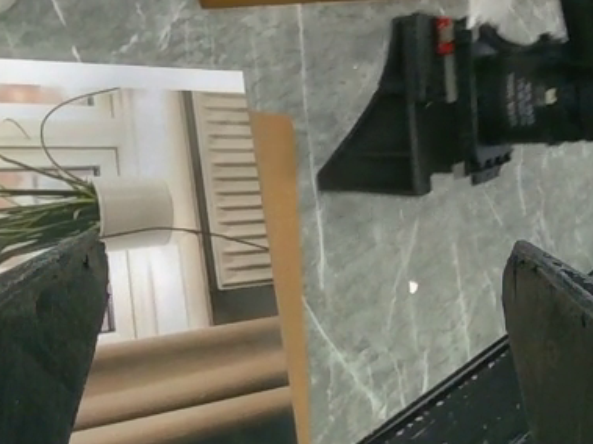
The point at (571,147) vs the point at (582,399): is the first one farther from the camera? Yes.
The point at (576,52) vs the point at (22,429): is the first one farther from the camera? Yes.
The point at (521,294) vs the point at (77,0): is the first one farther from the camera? No.
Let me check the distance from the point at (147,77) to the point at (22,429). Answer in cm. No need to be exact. 37
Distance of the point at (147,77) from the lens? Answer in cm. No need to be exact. 45
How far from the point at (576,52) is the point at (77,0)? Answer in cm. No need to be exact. 31
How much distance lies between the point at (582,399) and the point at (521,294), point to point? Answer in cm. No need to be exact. 3
